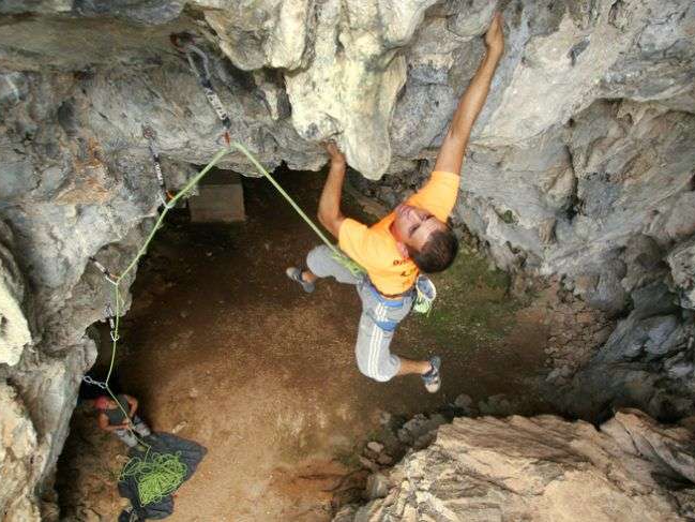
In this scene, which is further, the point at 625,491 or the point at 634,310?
the point at 634,310

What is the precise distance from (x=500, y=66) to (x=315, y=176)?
5399 mm

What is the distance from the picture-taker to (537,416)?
5.32m

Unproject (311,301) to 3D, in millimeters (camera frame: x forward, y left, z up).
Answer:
(7021, 522, -585)

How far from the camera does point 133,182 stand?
424 cm

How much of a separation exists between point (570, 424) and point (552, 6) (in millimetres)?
3942

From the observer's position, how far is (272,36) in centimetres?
239

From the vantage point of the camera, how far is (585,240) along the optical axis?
19.6ft

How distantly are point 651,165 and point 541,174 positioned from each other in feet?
3.57

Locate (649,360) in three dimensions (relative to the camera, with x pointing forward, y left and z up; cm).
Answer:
(553, -347, -114)

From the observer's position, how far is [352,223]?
353cm

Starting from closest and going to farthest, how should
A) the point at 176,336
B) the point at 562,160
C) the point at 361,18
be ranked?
the point at 361,18
the point at 562,160
the point at 176,336

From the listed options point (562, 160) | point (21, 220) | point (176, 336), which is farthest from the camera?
point (176, 336)

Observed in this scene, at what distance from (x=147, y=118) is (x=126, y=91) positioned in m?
0.26

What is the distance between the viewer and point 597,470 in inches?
168

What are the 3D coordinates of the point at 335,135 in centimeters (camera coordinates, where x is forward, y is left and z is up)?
(302, 7, 78)

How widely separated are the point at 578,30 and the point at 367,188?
512 centimetres

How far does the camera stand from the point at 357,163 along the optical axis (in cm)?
311

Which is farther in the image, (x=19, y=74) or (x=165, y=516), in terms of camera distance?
(x=165, y=516)

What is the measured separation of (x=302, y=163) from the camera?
15.2 ft

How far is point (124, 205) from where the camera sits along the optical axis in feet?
14.0

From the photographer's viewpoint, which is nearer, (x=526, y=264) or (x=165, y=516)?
(x=165, y=516)

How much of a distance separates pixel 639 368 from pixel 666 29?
3.88m
